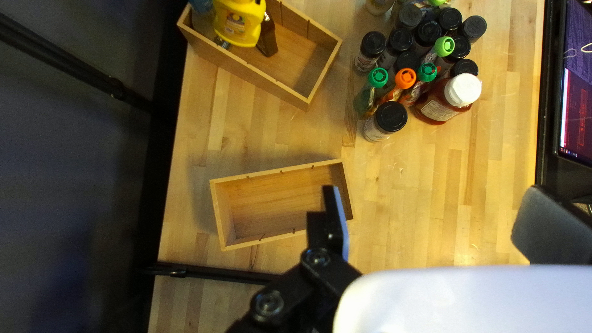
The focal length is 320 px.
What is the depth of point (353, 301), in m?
0.075
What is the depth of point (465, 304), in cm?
7.1
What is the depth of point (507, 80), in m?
0.695
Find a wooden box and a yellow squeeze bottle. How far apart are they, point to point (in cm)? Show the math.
Wooden box: pixel (264, 200), depth ≈ 67.0 cm
Yellow squeeze bottle: pixel (237, 28), depth ≈ 50.6 cm
Gap across the image ≈ 28.4 cm
Depth gap = 67.0 − 50.6 = 16.4 cm
Straight-line distance = √(gap across the image² + depth gap²) = √(28.4² + 16.4²) = 32.8 cm
